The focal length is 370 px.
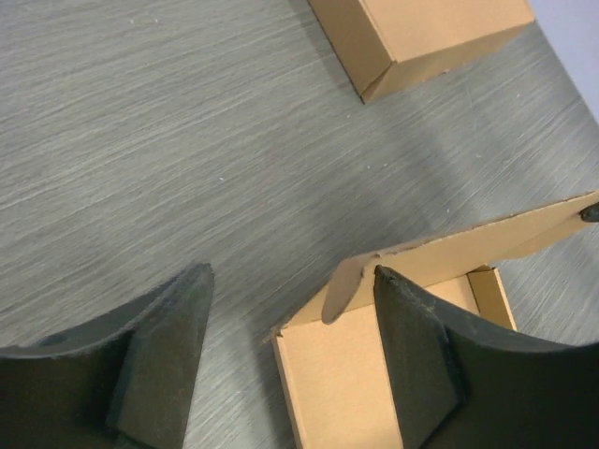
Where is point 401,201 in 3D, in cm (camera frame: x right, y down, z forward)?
(10.5, -2.6, 38.5)

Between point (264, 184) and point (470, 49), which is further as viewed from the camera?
point (470, 49)

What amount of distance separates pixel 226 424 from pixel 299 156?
0.768 feet

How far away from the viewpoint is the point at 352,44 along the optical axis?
1.209 feet

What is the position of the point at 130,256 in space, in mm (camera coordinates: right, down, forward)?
(-127, 23, 274)

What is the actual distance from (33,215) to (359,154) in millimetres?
284

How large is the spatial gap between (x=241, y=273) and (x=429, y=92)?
12.38 inches

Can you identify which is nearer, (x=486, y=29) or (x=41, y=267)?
(x=41, y=267)

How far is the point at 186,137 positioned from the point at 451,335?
0.284 metres

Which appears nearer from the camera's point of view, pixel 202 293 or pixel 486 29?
pixel 202 293

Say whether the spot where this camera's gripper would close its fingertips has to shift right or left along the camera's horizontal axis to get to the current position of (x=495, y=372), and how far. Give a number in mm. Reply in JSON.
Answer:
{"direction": "right", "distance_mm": 35}

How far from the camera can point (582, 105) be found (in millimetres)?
568

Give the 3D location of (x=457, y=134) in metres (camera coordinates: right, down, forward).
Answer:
(0.189, -0.111, 0.441)

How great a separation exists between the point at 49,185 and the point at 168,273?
0.106 metres

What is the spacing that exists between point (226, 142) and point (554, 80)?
1.727ft

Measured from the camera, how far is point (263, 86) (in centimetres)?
35.0

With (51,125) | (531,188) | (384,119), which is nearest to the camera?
(51,125)

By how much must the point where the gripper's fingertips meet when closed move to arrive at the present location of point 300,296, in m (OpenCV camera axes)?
(0.004, 0.042, 0.170)

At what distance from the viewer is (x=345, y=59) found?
385mm

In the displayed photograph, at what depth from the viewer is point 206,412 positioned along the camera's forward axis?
0.271 meters

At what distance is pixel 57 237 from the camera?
258 millimetres

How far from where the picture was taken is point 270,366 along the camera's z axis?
0.971 feet

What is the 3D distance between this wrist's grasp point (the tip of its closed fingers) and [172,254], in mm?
167

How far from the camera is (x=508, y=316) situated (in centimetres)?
33.8

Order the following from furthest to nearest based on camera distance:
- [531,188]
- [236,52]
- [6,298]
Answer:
[531,188]
[236,52]
[6,298]

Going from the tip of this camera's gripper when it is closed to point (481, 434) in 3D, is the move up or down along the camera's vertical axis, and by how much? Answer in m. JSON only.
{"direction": "down", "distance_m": 0.021}

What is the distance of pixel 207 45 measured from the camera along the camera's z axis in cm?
33.6
